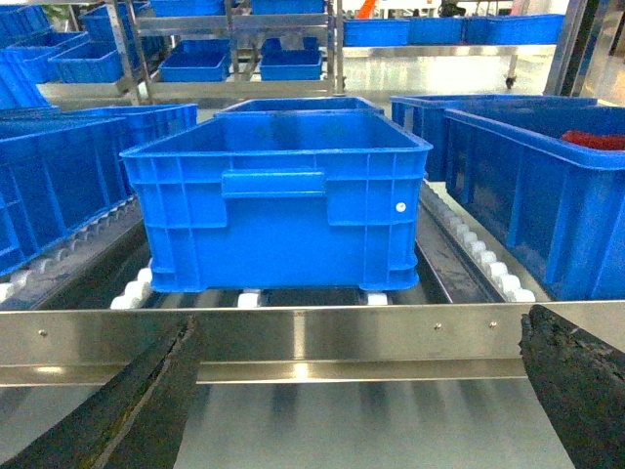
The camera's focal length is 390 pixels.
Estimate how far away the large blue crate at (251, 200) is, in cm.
41.0
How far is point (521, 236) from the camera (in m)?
0.517
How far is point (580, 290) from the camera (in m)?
0.422
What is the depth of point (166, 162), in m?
0.389
